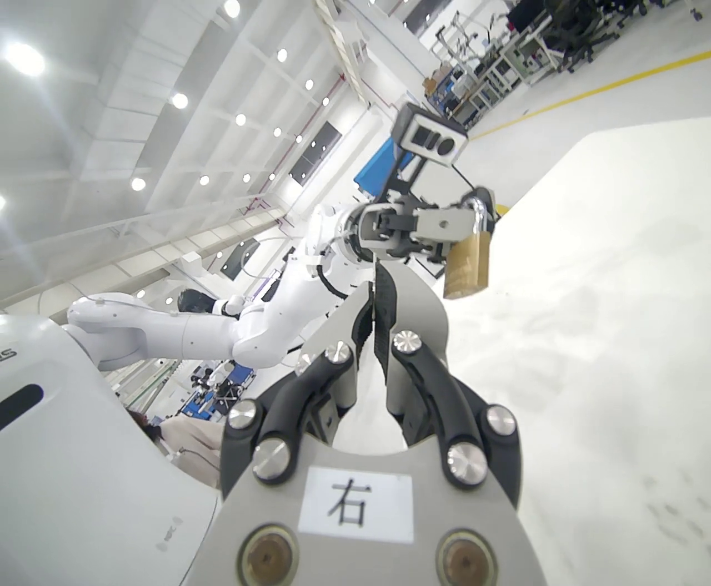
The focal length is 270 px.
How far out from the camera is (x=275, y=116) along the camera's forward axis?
4.78 meters

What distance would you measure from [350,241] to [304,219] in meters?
6.20

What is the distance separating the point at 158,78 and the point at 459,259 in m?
4.02

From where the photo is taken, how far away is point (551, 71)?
3.88 metres

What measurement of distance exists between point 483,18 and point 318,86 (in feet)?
10.85

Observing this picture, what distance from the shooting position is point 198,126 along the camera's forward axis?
3560mm

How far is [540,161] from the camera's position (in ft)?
7.55

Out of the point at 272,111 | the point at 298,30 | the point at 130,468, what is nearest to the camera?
the point at 130,468

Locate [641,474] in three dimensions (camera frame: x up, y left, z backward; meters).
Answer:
(-0.137, -0.192, -0.161)

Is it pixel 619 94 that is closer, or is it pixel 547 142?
pixel 619 94

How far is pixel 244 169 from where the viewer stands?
515.0 cm

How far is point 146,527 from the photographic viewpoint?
0.26 metres

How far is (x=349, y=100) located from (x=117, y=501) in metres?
6.99

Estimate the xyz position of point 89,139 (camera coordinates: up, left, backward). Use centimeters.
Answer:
(145.9, 291.1, -251.1)

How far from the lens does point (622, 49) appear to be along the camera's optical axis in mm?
2376

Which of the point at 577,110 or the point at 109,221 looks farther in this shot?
the point at 109,221

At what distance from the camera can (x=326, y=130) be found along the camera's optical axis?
19.531ft

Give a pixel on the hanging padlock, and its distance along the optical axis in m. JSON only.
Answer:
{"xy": [469, 267], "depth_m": 0.159}
